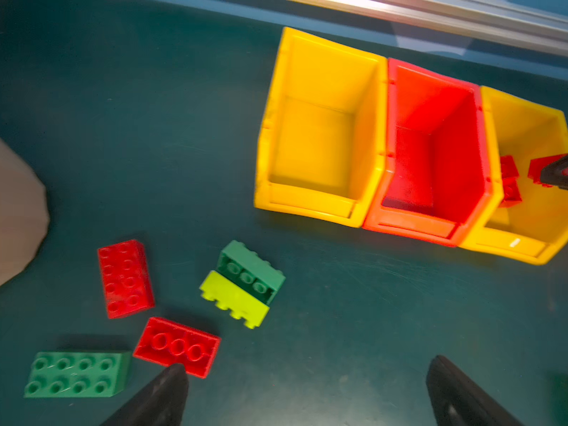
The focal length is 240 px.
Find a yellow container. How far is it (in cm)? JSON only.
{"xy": [323, 126], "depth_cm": 32.5}
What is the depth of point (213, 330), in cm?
24.0
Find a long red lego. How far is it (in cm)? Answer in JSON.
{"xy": [170, 343], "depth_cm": 21.5}
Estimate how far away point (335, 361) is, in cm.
25.2
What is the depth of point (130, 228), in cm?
25.1
